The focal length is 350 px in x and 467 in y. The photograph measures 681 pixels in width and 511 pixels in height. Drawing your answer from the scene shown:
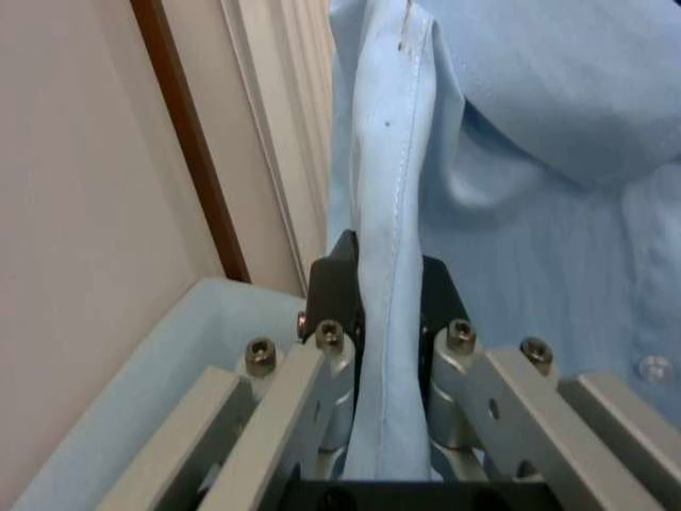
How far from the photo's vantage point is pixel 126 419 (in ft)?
1.696

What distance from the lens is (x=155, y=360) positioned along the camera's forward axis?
57.9cm

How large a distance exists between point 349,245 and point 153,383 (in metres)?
0.551

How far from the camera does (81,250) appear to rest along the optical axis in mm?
525

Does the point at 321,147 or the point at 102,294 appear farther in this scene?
the point at 321,147

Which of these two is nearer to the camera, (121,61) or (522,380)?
(522,380)

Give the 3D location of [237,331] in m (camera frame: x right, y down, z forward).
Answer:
(-0.198, 0.109, 0.680)

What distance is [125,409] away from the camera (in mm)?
522

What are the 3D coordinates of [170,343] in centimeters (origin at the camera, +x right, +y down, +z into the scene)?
(-29.6, 11.3, 60.7)

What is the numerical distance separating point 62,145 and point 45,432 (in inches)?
12.24

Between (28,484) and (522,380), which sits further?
(28,484)

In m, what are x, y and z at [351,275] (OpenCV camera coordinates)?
(0.005, 0.004, 0.119)

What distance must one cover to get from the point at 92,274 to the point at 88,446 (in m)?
0.192

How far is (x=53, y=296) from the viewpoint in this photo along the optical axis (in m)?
0.483

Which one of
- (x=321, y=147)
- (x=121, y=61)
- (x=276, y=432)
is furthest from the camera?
(x=321, y=147)

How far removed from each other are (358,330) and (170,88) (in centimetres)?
63.5

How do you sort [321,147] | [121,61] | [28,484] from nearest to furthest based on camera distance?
[28,484] → [121,61] → [321,147]

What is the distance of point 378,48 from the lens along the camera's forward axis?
0.397ft

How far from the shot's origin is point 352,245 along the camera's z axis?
131mm

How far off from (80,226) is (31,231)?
67mm

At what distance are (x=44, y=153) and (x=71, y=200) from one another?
5.8 centimetres

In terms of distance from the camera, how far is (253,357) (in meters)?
0.092

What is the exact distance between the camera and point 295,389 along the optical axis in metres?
0.076
